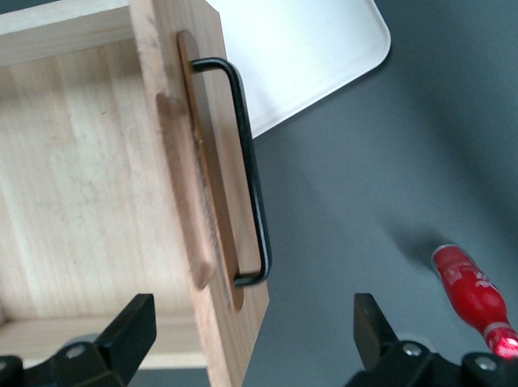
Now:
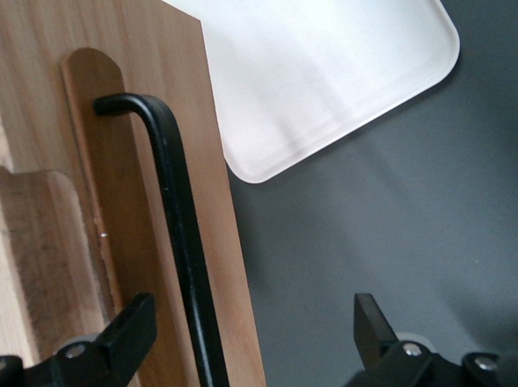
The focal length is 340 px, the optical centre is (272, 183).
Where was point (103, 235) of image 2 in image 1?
[200, 142]
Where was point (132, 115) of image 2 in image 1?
[203, 73]
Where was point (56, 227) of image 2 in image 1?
[177, 134]
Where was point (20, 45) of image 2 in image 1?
[164, 26]
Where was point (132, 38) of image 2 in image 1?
[196, 24]
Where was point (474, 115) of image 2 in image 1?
[400, 90]
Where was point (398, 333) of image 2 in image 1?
[350, 254]
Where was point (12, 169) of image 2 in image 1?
[168, 95]
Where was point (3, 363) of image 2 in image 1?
on the gripper
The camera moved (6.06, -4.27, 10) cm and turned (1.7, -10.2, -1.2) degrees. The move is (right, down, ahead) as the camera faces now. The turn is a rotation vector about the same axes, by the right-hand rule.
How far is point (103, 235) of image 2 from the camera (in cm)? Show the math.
In image 1: (200, 142)
Lens distortion: small
Without the rotation = (200, 142) rotated by (-1.7, 10.2, 1.2) degrees = (262, 152)
Disparity in x = 262 − 103 = 159 px
Pixels from centre = 262 − 272 = -10 px
Depth = (focal length × move right − pixels from centre × move ahead) ÷ disparity = (340 × 6.06 − (-10) × 10) ÷ 159 = (2060.4 − (-100)) ÷ 159 = 2160.4 ÷ 159 = 13.6 cm
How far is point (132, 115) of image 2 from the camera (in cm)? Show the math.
In image 1: (203, 73)
Lens distortion: small
Without the rotation = (203, 73) rotated by (-1.7, 10.2, 1.2) degrees = (267, 85)
Disparity in x = 267 − 132 = 135 px
Pixels from centre = 267 − 272 = -5 px
Depth = (focal length × move right − pixels from centre × move ahead) ÷ disparity = (340 × 6.06 − (-5) × 10) ÷ 135 = (2060.4 − (-50)) ÷ 135 = 2110.4 ÷ 135 = 15.6 cm
